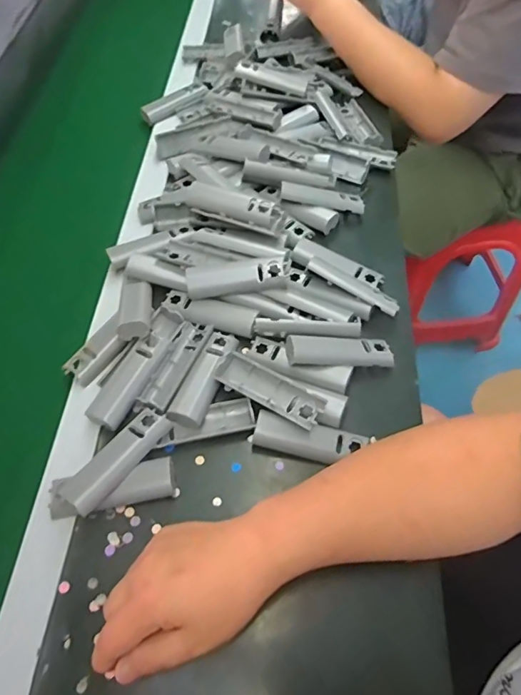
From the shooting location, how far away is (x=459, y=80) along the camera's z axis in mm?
666

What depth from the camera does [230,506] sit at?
414 millimetres

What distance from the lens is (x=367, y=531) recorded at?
0.348 metres

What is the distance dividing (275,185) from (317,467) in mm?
358

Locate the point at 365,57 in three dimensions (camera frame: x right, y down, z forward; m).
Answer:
(0.157, -0.436, 0.725)

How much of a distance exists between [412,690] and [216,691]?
0.456 feet

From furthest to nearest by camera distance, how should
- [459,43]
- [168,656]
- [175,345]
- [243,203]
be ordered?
[459,43] → [243,203] → [175,345] → [168,656]

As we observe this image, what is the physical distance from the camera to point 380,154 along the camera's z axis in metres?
0.665

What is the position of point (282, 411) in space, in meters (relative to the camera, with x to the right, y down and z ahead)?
(0.020, 0.057, 0.433)

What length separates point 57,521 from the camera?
40.4 centimetres

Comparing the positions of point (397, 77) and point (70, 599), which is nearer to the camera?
point (70, 599)

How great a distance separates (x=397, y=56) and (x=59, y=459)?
2.283 feet

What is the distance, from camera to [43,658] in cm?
35.5

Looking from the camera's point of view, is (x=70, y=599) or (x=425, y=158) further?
(x=425, y=158)

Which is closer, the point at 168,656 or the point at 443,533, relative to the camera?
the point at 168,656

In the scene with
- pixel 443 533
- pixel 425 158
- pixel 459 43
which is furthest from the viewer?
pixel 425 158

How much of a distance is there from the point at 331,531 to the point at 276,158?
475 millimetres

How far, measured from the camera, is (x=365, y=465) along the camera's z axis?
0.364 meters

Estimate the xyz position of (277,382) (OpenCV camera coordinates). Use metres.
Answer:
(0.016, 0.033, 0.455)

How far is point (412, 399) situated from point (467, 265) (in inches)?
50.14

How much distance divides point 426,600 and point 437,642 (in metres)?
0.028

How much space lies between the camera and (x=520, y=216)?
3.122 ft

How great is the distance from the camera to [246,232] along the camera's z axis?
546 millimetres
